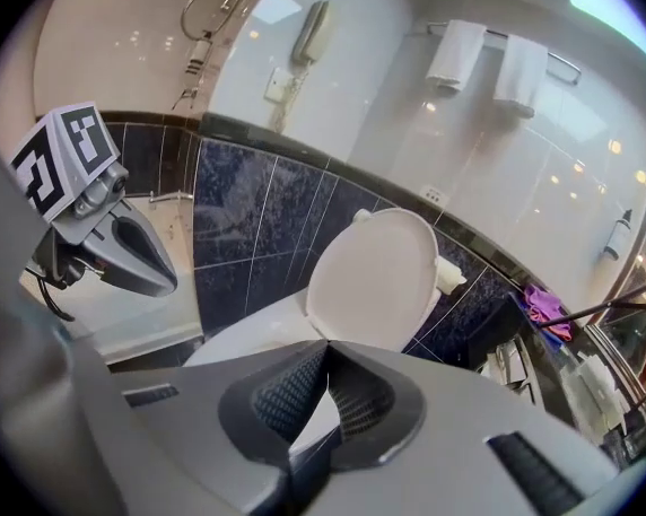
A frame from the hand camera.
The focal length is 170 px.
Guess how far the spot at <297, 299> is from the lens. 65 cm
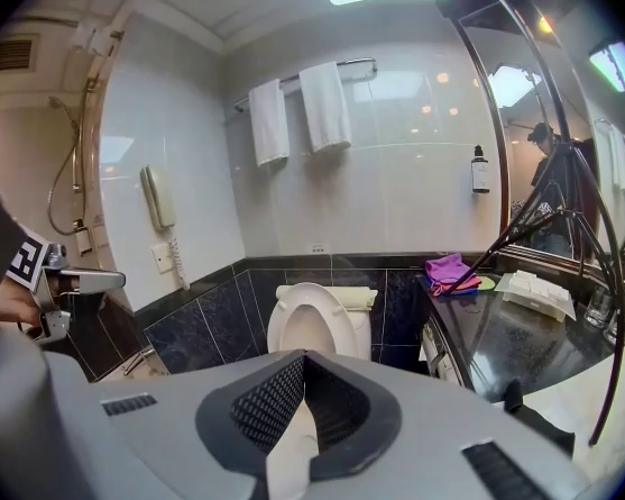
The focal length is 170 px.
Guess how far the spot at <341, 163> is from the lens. 62 cm
